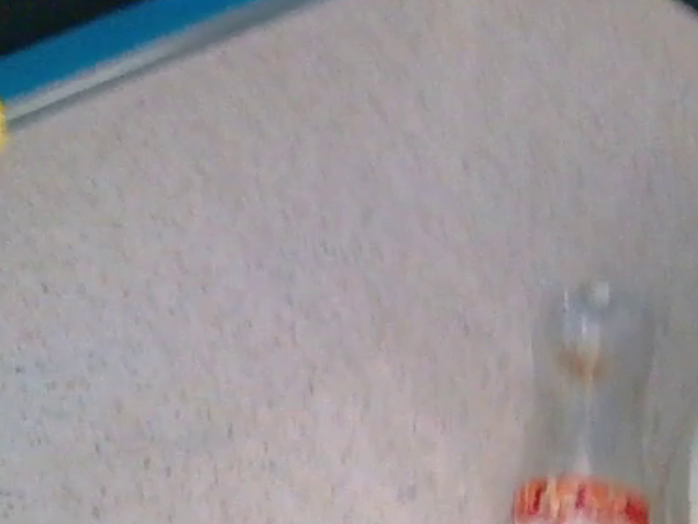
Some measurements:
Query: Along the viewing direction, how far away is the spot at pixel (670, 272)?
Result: 45.8 cm
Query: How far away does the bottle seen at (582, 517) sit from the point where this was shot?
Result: 31.2 cm
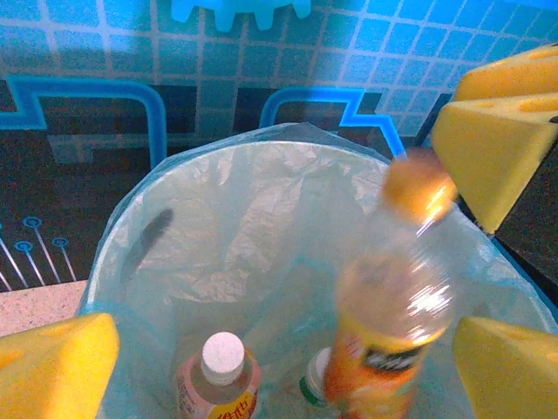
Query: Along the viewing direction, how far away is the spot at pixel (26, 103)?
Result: 28.2 cm
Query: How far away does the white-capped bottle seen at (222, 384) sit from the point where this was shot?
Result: 22.5 cm
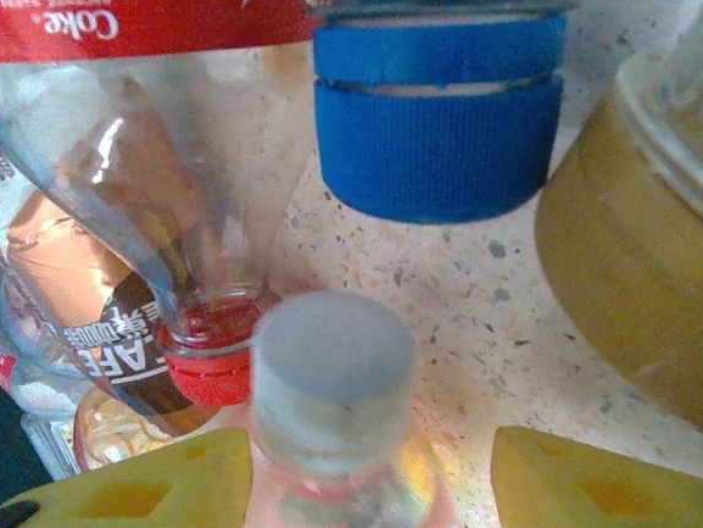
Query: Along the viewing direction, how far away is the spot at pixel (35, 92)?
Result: 7.5 cm
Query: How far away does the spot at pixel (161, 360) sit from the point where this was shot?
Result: 13.1 cm
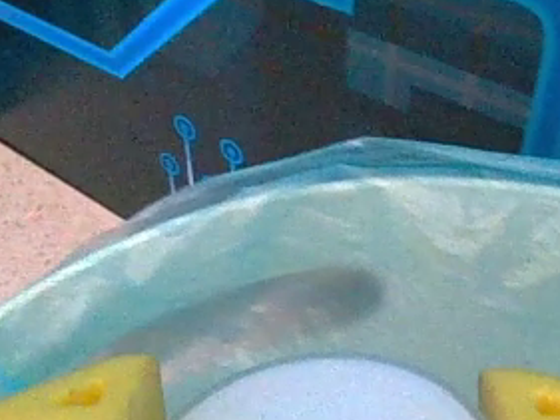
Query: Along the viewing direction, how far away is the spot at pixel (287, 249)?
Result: 19.1 cm
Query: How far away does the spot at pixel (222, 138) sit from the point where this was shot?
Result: 45.1 cm
